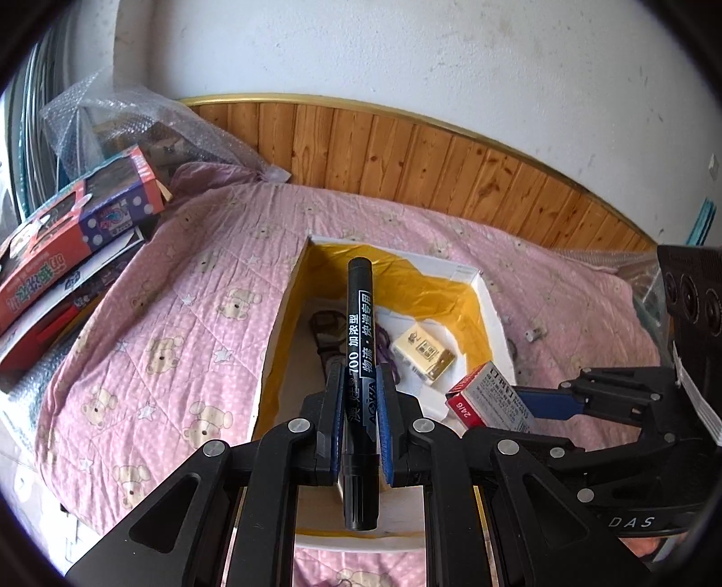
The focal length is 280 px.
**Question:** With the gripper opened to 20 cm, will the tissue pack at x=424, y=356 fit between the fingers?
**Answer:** yes

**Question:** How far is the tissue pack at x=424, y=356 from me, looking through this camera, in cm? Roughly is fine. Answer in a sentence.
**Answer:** The tissue pack at x=424, y=356 is at a depth of 34 cm.

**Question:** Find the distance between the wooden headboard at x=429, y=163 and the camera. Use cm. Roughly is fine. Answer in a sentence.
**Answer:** In camera coordinates, the wooden headboard at x=429, y=163 has a depth of 58 cm.

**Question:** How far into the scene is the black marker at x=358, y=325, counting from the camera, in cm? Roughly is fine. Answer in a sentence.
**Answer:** Looking through the camera, the black marker at x=358, y=325 is about 13 cm away.

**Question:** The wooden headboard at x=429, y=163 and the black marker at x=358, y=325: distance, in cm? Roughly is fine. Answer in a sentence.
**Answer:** From the wooden headboard at x=429, y=163 to the black marker at x=358, y=325 it is 58 cm.

